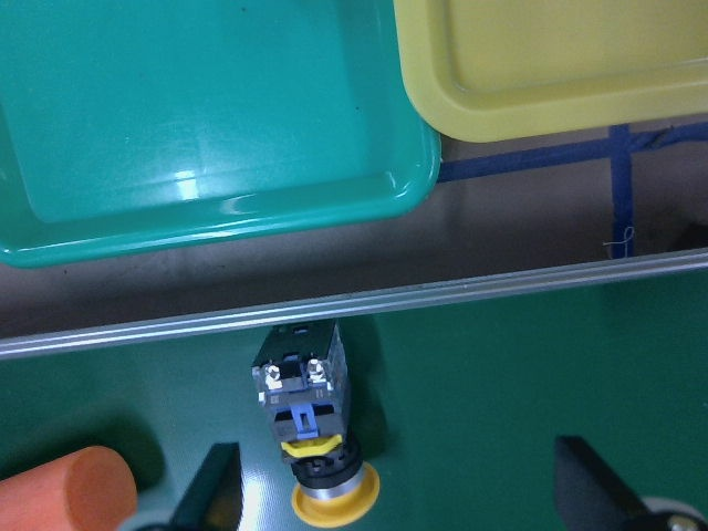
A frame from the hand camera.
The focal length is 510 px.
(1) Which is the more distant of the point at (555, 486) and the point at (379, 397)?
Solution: That would be the point at (379, 397).
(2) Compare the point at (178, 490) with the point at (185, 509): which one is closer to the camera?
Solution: That would be the point at (185, 509).
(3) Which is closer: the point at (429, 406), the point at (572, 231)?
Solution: That's the point at (429, 406).
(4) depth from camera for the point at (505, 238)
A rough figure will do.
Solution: About 28 cm from the camera.
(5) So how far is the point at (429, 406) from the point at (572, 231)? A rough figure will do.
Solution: Looks like 12 cm.
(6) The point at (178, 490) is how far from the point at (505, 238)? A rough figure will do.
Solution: Estimated: 21 cm.
